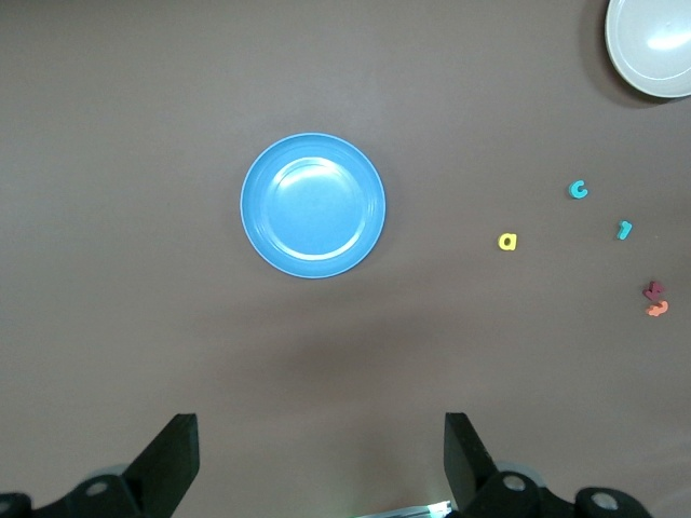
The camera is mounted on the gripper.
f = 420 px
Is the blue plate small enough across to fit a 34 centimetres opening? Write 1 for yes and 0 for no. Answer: 1
